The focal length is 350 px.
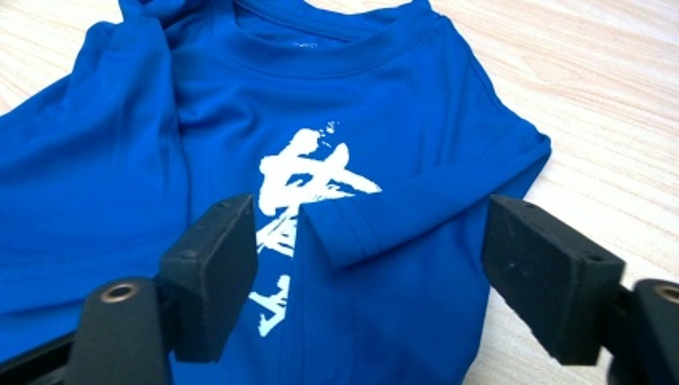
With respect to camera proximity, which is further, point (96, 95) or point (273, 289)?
point (96, 95)

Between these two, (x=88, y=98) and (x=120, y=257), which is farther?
(x=88, y=98)

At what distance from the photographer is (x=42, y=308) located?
140mm

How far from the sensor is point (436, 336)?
0.423ft

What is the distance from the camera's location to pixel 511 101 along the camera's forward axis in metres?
0.18

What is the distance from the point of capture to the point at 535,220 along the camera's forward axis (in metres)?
0.08

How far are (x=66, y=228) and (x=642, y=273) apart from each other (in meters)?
0.24

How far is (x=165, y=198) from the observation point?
0.16 metres

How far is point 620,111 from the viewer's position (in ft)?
0.57

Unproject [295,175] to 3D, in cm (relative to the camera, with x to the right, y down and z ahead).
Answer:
(-2.1, -0.8, 16.5)

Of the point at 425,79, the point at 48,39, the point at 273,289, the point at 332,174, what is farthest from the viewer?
the point at 48,39

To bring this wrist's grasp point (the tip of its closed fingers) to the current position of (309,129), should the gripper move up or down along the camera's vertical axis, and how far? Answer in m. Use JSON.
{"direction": "up", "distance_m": 0.039}

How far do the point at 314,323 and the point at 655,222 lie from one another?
15.0 centimetres

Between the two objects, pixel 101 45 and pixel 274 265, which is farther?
pixel 101 45

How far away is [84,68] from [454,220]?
20.6 centimetres

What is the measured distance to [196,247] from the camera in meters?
0.07

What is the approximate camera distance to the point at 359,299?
0.447 ft

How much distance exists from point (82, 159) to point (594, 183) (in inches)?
9.59

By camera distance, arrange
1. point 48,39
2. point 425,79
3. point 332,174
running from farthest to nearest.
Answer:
point 48,39 > point 425,79 > point 332,174

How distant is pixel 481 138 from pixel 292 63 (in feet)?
0.36

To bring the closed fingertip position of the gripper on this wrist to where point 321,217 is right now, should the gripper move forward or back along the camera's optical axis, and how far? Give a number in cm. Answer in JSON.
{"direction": "forward", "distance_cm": 3.5}

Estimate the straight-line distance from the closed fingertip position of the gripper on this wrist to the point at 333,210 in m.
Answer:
0.04

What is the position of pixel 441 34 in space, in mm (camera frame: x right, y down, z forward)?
(56, -86, 190)

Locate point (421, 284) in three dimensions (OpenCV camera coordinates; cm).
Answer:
(3.3, 3.6, 13.7)

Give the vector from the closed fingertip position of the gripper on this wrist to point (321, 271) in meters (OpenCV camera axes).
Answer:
(-0.016, 0.026, 0.029)

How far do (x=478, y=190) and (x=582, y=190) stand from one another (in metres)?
0.05

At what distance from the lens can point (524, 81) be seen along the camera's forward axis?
0.19m
